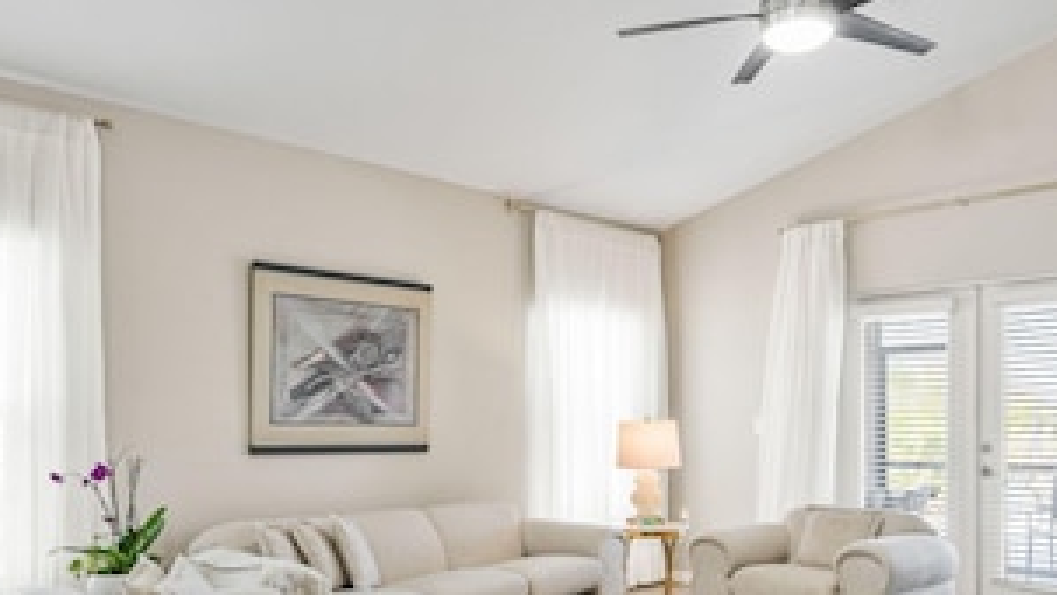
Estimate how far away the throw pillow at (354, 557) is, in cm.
475.4
